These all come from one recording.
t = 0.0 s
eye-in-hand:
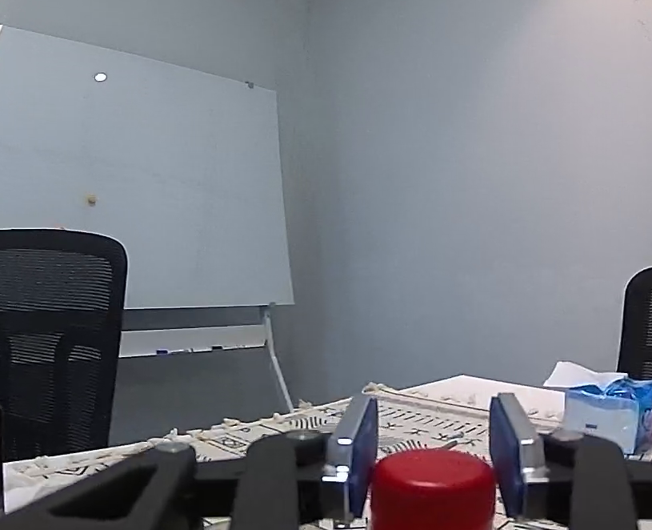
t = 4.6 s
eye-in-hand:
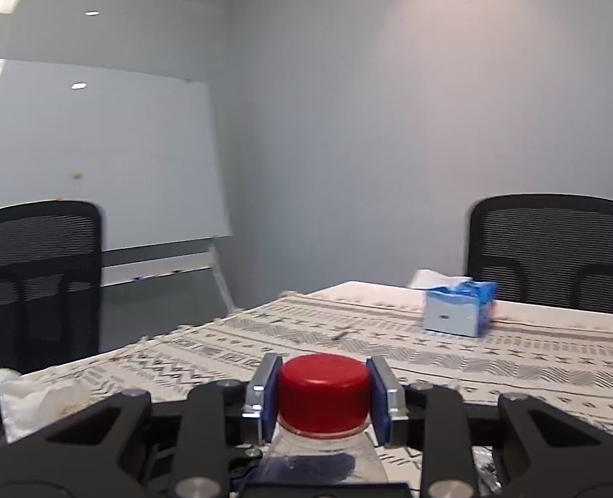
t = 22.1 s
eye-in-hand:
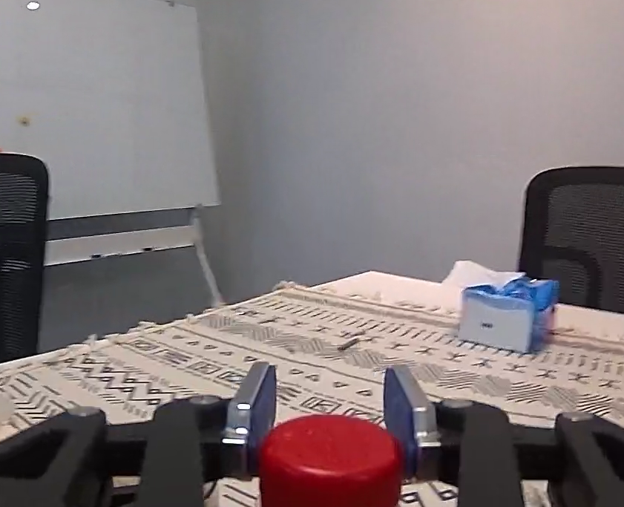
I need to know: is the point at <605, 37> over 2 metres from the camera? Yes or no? No.
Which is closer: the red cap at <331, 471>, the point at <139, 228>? The red cap at <331, 471>.
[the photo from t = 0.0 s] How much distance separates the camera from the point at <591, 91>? 1.67 metres.
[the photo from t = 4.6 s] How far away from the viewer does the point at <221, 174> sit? 2.46 metres.
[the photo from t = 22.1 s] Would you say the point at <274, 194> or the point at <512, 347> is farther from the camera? The point at <274, 194>.
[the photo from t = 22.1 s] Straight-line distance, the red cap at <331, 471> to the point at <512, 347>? 0.61 metres.
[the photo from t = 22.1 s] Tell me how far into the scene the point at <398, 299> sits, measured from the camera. 0.90 metres.
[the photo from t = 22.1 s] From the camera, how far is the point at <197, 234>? 2.12 metres.
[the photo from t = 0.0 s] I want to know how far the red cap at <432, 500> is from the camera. 0.12 metres.
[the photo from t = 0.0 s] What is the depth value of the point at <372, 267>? 2.23 metres.
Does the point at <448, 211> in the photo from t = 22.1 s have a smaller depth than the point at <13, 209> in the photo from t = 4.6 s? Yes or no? No.
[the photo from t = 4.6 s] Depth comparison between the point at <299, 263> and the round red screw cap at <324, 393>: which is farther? The point at <299, 263>.
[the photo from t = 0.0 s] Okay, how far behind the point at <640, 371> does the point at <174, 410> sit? 1.08 metres.
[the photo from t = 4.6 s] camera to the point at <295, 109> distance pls 2.14 metres.
